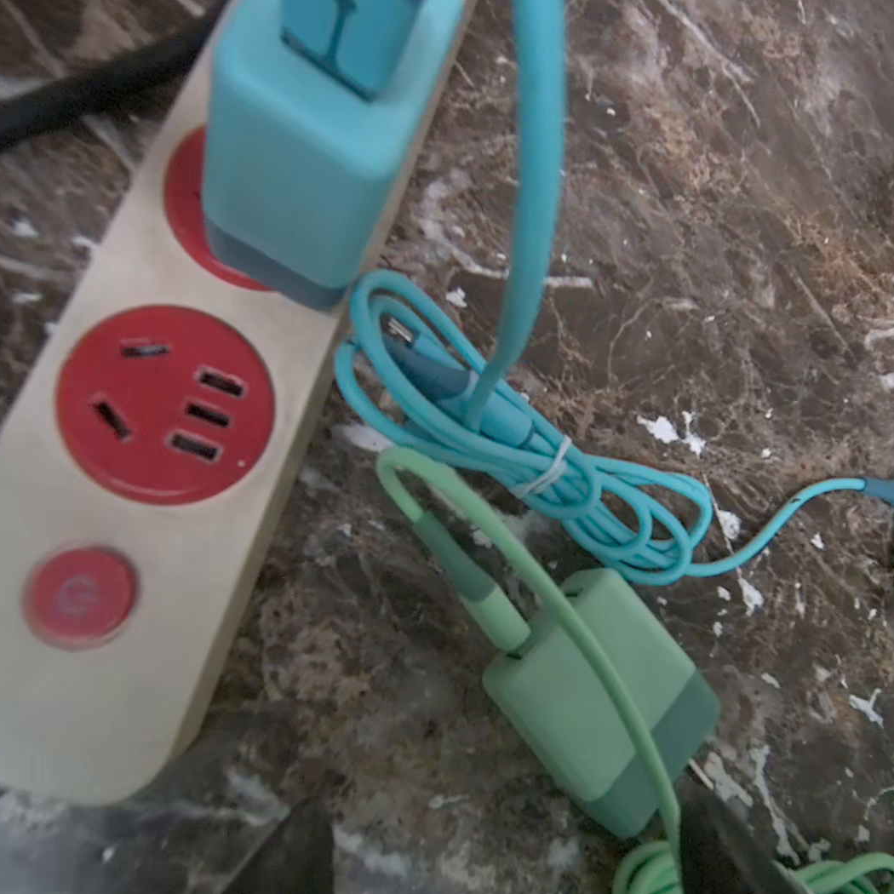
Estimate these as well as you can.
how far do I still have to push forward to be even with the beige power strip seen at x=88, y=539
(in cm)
2.5 centimetres.
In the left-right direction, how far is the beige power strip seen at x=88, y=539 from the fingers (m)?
Left by 0.075 metres.
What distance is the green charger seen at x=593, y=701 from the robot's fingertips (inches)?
1.6 inches.
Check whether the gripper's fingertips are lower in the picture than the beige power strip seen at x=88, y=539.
Yes.
